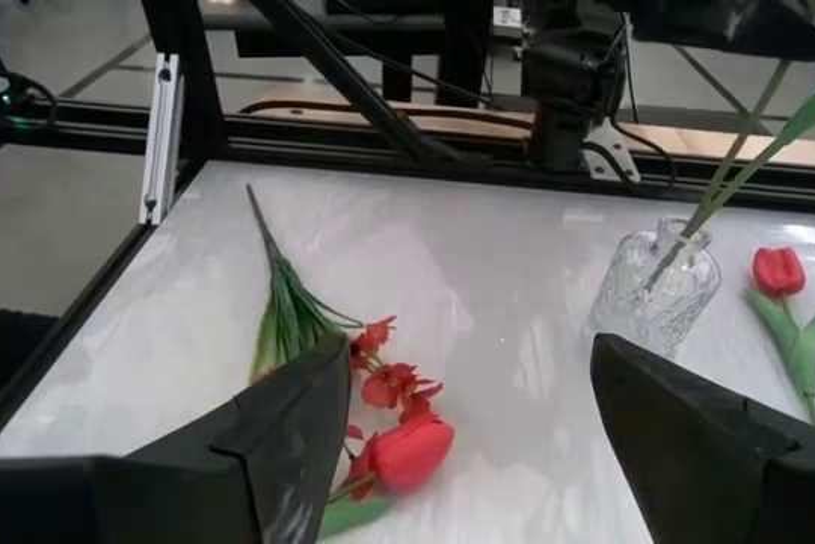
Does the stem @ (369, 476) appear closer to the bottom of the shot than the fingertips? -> Yes.
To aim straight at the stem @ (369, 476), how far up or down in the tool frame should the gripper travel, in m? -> Down: 0.134 m.
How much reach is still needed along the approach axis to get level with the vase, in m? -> 0.181 m.
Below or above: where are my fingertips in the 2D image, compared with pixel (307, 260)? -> Below.
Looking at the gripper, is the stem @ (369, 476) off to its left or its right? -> Left.
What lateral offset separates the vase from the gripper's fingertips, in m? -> Right: 0.131 m.
